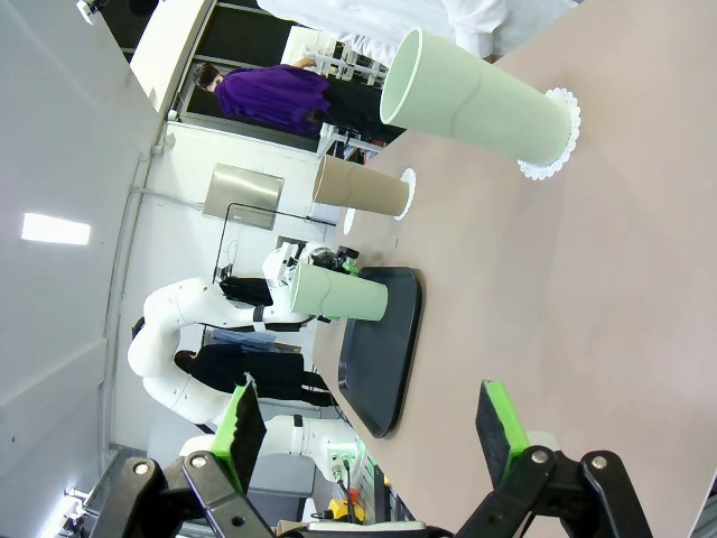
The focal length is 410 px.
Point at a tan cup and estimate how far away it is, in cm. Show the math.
Pixel: (344, 184)
Endpoints: (357, 209), (366, 167)
Span in the image = √((366 - 357)² + (209 - 167)²) = 43 px
Real span ≈ 7.3 cm
Depth = focal length · real span / span in the image = 410 · 7.3 / 43 = 69.6 cm
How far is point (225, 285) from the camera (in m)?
4.074
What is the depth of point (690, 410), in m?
0.170
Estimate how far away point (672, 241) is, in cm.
20.6
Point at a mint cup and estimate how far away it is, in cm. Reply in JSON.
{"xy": [441, 92], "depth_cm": 27.6}
